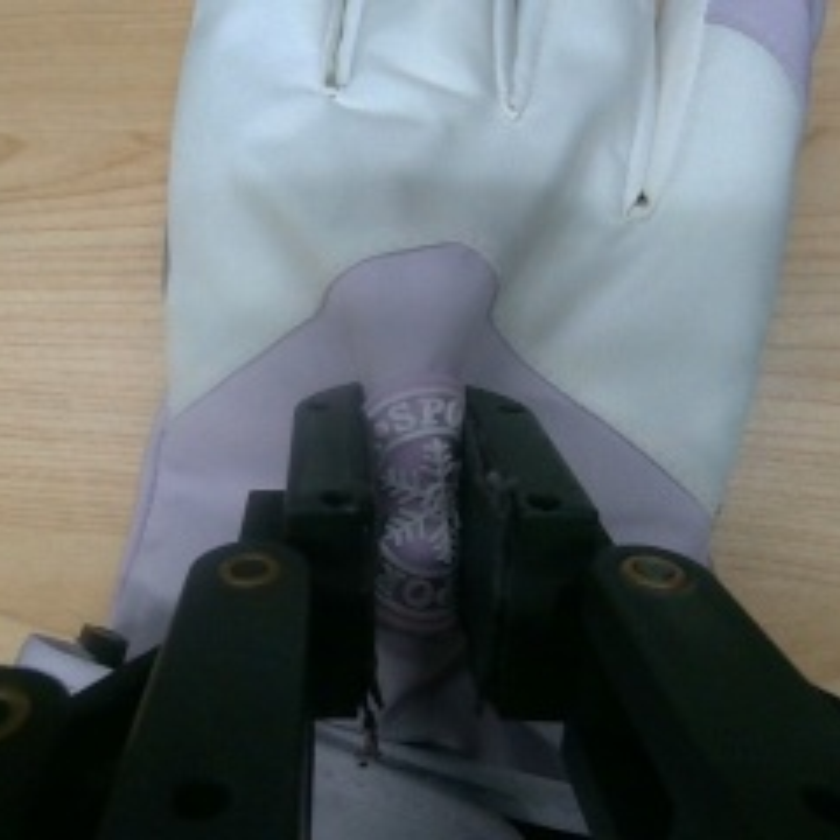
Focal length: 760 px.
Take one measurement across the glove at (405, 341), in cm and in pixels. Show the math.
Real size ≈ 8.8 cm
Endpoints: (170, 303), (746, 397)
Apparent size = √((746 − 170)² + (397 − 303)²) = 584 px
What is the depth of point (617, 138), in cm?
10.2
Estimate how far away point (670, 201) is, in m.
0.105
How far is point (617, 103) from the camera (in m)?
0.102
